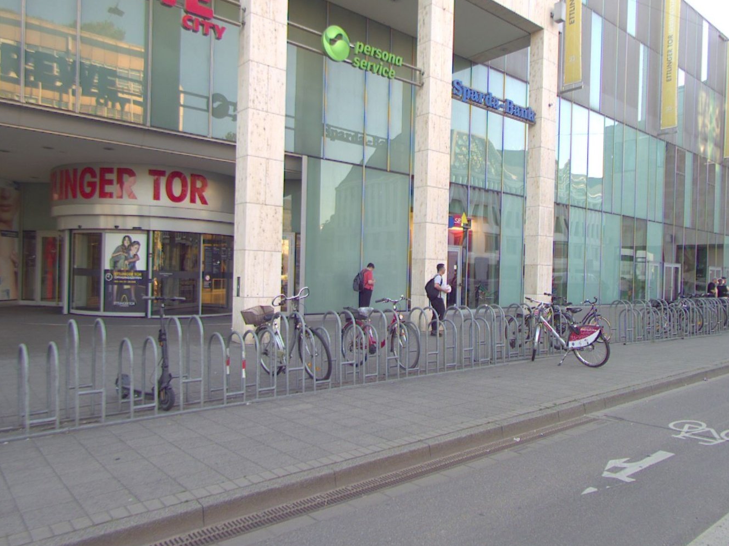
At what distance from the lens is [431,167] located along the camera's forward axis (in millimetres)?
14102

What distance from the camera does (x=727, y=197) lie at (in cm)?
3950

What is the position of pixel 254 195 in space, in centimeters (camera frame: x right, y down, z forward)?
(-220, -149, 1097)

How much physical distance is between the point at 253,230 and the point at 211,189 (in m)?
5.66

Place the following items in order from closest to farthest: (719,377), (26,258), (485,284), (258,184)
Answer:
1. (719,377)
2. (258,184)
3. (26,258)
4. (485,284)

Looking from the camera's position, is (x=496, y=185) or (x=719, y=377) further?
(x=496, y=185)

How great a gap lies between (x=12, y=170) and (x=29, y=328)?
7.36 metres

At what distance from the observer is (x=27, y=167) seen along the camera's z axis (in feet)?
53.8

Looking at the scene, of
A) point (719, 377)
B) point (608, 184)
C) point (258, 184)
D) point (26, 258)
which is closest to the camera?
point (719, 377)

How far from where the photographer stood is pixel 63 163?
610 inches

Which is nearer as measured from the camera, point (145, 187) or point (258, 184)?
point (258, 184)

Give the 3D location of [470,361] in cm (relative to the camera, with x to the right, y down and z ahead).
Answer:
(180, 145, 921)

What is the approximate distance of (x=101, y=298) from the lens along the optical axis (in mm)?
15491

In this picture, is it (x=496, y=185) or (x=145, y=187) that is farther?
(x=496, y=185)

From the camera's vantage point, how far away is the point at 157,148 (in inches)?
533

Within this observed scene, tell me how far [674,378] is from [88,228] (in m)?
14.8

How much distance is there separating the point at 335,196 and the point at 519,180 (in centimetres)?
919

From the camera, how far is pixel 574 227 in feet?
80.8

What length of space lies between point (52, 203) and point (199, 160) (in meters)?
4.93

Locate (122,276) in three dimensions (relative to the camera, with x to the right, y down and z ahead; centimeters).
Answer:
(-678, 8, 1544)

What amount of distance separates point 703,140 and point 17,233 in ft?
121

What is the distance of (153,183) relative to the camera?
15.1 metres

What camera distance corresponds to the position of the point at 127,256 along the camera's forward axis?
50.6 ft
